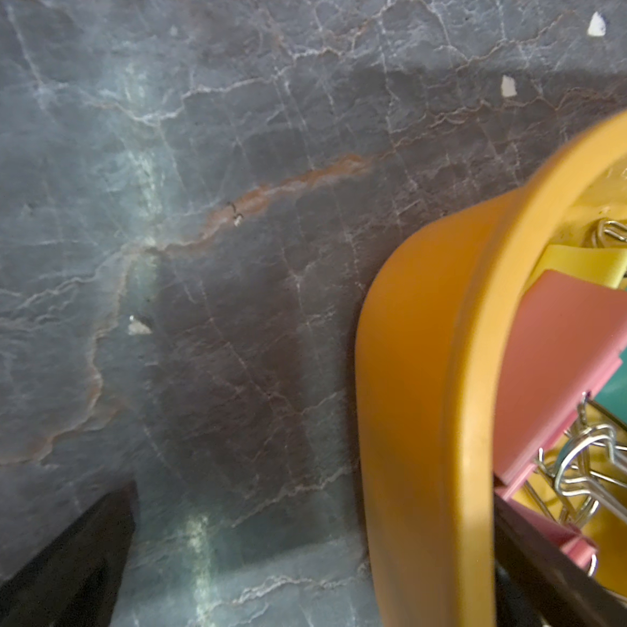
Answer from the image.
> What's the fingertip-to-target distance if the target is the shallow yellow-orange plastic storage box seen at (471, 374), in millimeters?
~64 millimeters
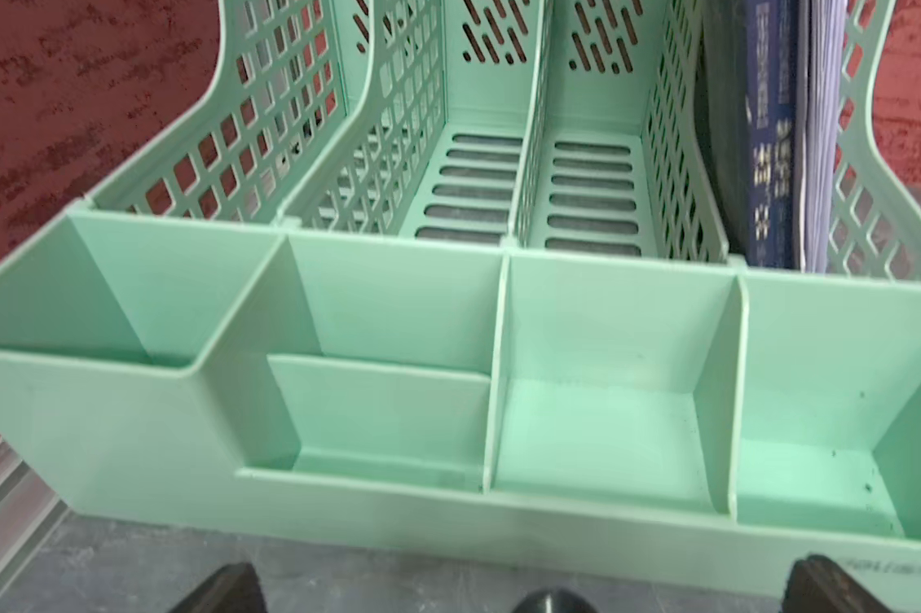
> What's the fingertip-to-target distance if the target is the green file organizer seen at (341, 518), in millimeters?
~120 millimeters
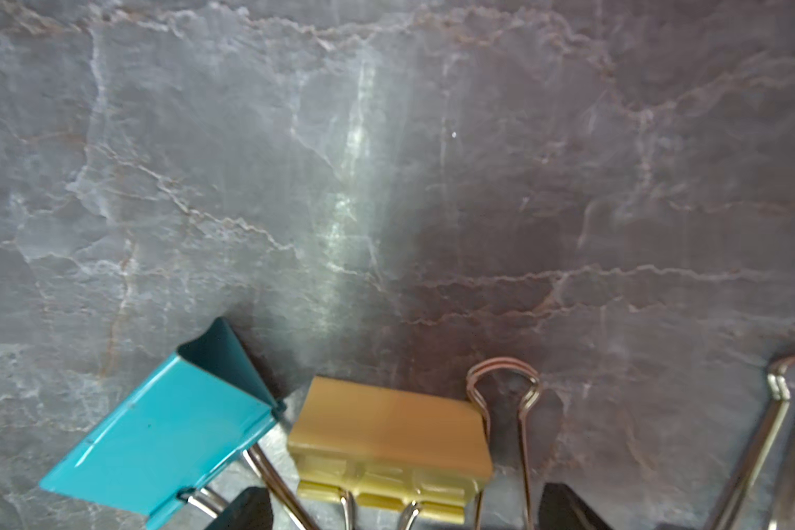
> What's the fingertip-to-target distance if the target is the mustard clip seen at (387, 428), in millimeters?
~21 millimeters
